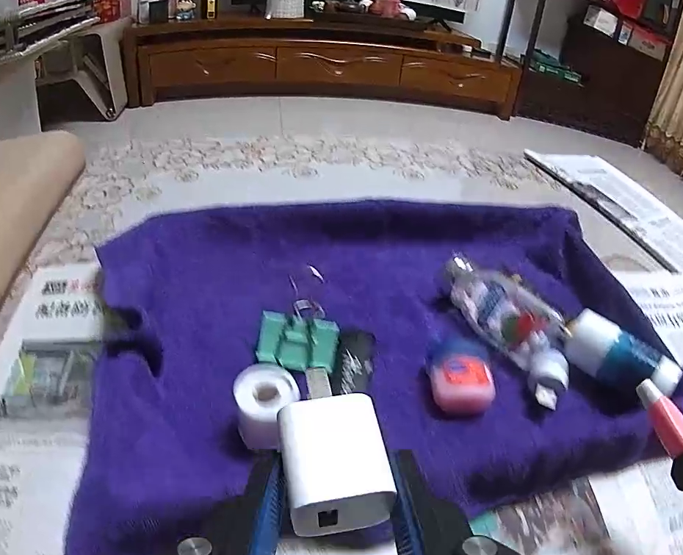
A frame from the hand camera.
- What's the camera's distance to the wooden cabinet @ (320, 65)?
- 1.875m.
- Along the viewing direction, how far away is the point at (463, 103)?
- 2.081m.
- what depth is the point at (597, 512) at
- 0.189m.
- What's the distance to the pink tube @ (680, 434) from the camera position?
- 0.146m.
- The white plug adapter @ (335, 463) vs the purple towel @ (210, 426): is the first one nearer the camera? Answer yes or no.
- Yes.
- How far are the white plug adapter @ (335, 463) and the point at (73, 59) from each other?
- 2.114m.
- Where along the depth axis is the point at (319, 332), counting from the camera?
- 0.240m.
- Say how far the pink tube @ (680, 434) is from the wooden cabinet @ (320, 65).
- 2.021m.
